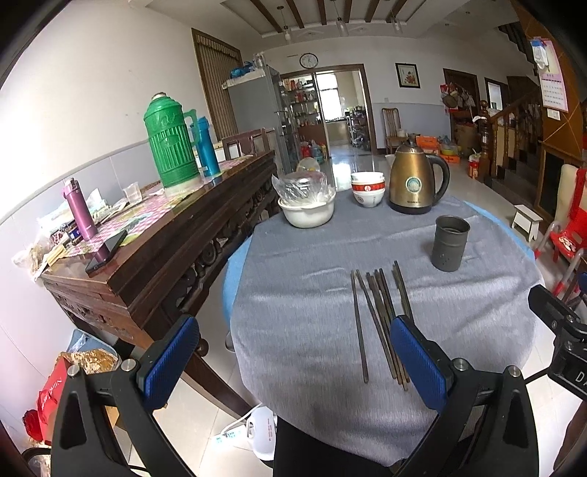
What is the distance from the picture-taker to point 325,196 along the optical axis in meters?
0.632

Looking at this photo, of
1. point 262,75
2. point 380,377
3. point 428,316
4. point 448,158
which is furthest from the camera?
point 448,158

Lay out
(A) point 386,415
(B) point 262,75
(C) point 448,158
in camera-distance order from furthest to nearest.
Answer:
(C) point 448,158, (B) point 262,75, (A) point 386,415

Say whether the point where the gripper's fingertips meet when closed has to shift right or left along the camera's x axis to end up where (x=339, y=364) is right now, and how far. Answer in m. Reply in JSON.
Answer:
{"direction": "right", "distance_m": 0.071}

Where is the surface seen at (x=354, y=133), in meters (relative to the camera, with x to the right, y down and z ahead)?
(1.367, -2.624, 4.366)

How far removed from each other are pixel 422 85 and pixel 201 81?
416.0 cm

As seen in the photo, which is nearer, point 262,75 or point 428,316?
point 428,316

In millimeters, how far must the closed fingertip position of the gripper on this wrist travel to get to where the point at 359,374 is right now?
233

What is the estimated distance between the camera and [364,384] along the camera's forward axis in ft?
0.884

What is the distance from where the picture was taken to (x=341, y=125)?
172.38 inches

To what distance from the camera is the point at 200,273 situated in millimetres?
525

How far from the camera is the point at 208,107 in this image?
211.3 cm

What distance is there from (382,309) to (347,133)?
5.033 m

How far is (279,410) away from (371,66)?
5110mm

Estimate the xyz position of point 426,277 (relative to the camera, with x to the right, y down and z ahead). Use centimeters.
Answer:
(28.3, 5.4, 41.4)

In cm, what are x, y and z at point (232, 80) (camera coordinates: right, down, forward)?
(-82.1, -234.3, 234.3)

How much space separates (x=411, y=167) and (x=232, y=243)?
59.6cm

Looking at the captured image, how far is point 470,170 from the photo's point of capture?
2456 mm

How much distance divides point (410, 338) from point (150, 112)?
0.742 m

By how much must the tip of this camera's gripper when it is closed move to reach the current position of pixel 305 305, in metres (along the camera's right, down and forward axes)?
(0.025, 0.069, 0.295)

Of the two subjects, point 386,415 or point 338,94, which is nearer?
point 386,415

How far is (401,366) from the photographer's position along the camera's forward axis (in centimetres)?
27.5

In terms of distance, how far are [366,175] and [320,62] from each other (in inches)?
173.58

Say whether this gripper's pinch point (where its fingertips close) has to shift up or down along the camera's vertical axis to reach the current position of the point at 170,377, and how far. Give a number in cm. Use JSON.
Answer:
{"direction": "down", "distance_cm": 1.9}

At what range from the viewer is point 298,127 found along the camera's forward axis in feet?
13.369

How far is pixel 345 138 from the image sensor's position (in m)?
4.505
